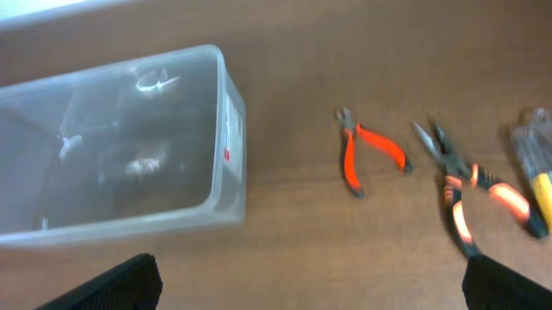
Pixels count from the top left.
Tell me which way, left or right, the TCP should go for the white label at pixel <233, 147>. left
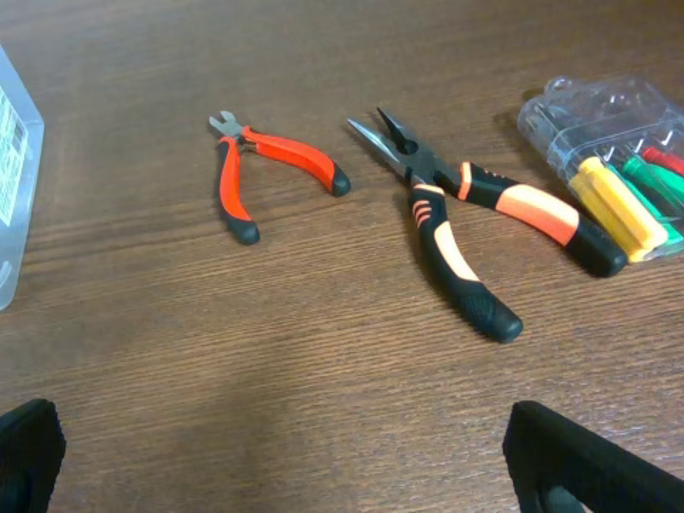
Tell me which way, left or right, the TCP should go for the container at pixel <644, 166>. right
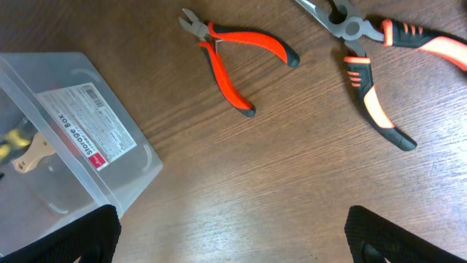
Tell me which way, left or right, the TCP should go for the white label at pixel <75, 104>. left
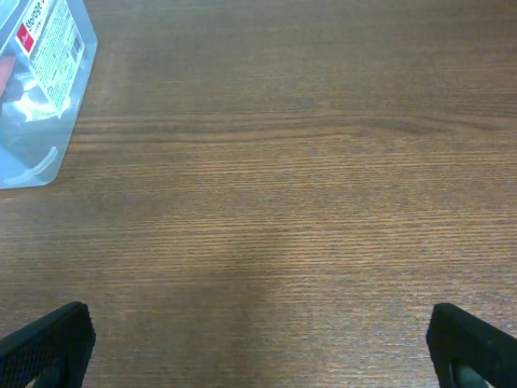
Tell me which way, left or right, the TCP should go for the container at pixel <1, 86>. left
